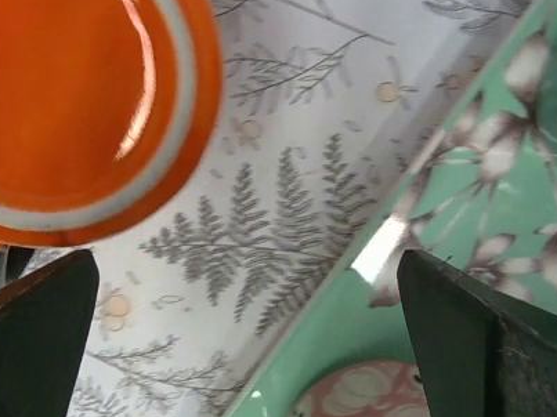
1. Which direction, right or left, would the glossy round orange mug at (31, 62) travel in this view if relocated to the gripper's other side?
right
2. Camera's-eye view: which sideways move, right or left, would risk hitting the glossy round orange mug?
left
